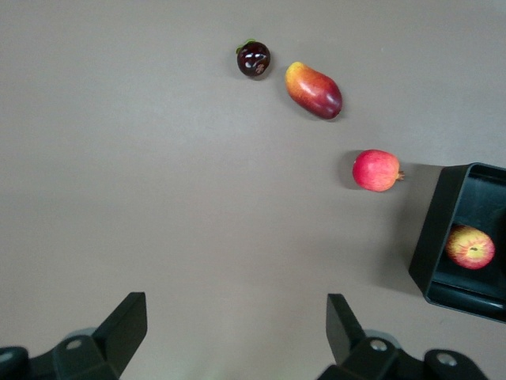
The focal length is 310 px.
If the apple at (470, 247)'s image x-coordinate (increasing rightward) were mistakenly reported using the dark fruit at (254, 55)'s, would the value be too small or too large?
Too small

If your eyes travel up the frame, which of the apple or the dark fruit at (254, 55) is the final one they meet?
The dark fruit

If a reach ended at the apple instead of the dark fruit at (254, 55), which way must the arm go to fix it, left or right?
Left

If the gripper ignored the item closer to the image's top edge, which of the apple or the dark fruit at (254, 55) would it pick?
The apple

